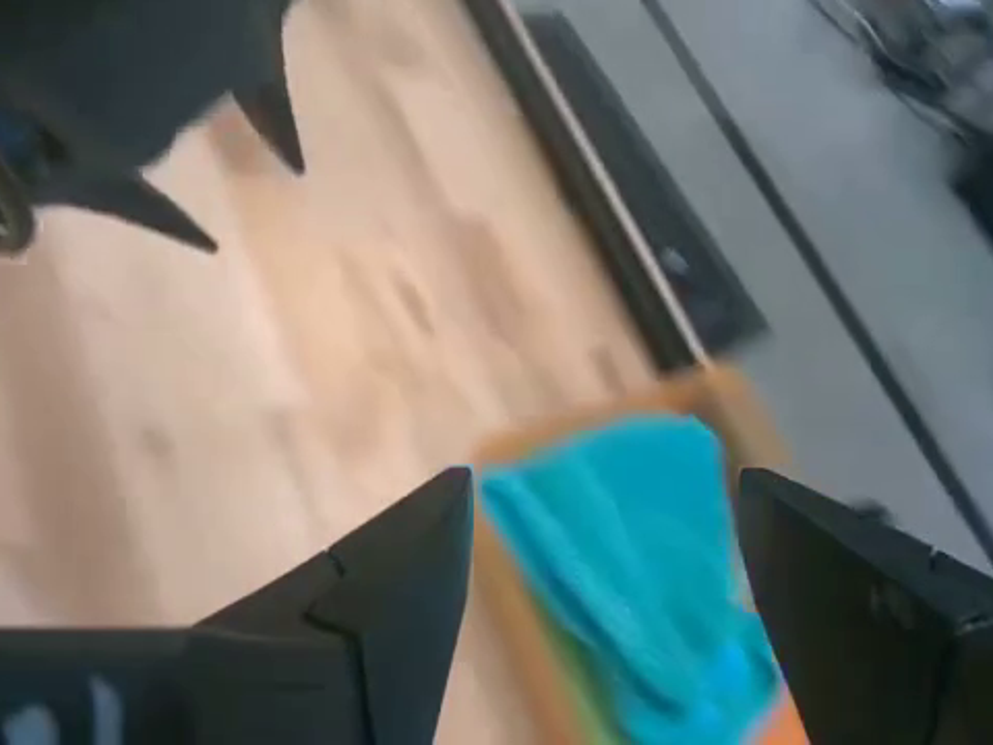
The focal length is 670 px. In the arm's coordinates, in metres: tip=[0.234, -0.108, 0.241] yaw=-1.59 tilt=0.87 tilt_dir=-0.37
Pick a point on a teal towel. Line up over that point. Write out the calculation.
Teal towel: at (634, 563)
Where the gripper would land: (363, 622)
Gap right in the picture ~ 0.114 m
Gap up in the picture ~ 0.026 m
Picture right, in the arm's axes = (cos(yaw), sin(yaw)) = (cos(-1.59), sin(-1.59)) = (-0.019, -1.000)
Picture up, in the arm's axes = (-sin(yaw), cos(yaw)) = (1.000, -0.019)
Move = gap right * picture right + gap up * picture up = 0.114 * (-0.019, -1.000) + 0.026 * (1.000, -0.019) = (0.024, -0.114) m
New position = tip + move = (0.234, -0.108) + (0.024, -0.114) = (0.258, -0.222) m
Distance to move = sqrt(0.024**2 + (-0.114)**2) = 0.116 m
Lined up already (within 0.02 m)? 0.116 >= 0.02, so no
